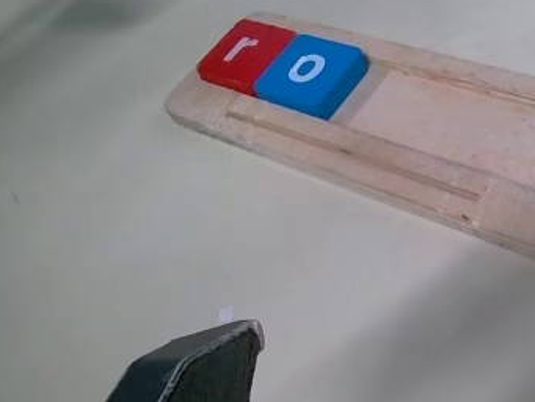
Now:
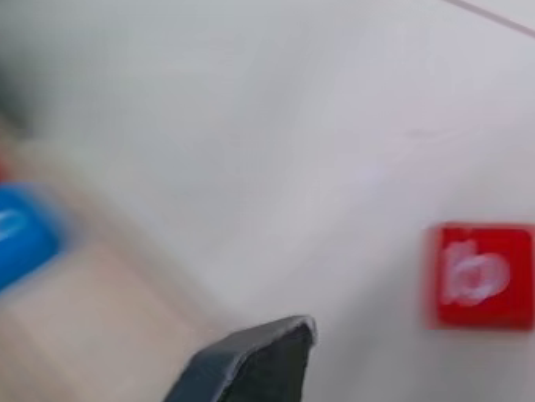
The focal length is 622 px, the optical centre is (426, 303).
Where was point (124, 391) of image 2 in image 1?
[478, 120]
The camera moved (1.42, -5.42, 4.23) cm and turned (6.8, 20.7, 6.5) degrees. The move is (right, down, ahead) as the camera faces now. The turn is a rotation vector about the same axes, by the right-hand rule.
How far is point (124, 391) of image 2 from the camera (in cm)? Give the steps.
Match in image 1: (478, 120)
Lens distortion: small
Corrected for the turn = (478, 120) rotated by (-6.8, -20.7, -6.5) degrees = (233, 201)
Disparity in y = 201 - 391 = -190 px
Pixels from centre = 201 - 303 = -102 px
Depth = (focal length · move down - pixels from centre · move ahead) / disparity = (622 · (-5.42) - (-102) · 4.23) / (-190) = (-3371.24 - (-431.46)) / (-190) = -2939.78 / (-190) = 15.5 cm
